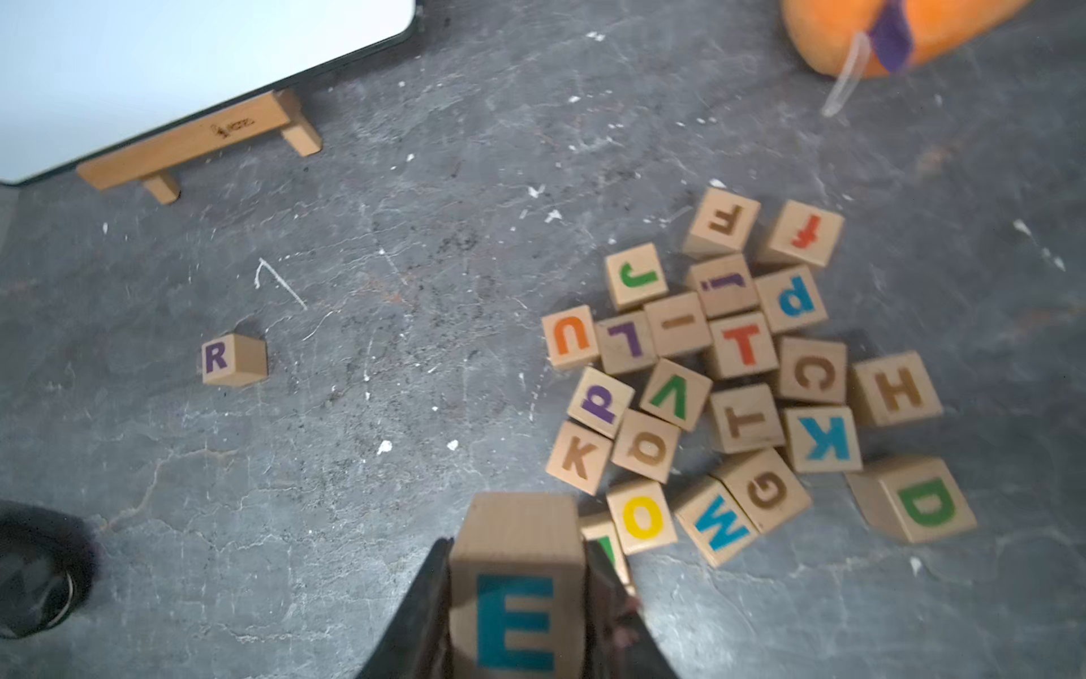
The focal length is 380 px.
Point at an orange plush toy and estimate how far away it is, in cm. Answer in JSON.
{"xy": [910, 29], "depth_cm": 17.5}
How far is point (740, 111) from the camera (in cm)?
26.1
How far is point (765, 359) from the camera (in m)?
0.204
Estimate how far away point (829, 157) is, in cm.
24.4
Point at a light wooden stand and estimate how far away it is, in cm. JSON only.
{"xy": [269, 111], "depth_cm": 27.9}
